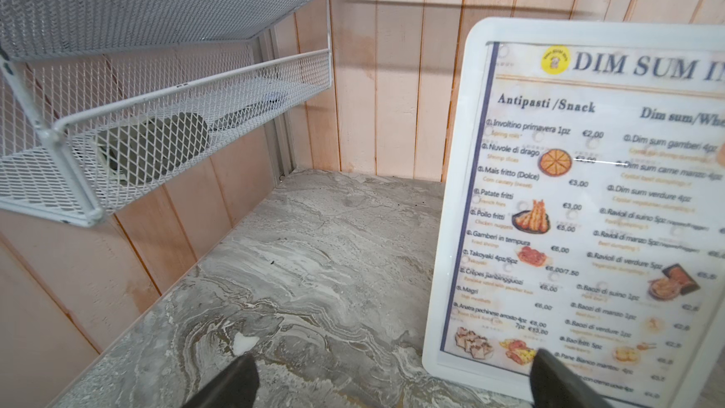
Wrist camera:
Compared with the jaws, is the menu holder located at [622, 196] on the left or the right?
right

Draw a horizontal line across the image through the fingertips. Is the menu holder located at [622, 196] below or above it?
above

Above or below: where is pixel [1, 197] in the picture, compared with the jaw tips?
above

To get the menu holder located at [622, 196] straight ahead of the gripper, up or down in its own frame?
up

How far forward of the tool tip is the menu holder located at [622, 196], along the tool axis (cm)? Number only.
7.4

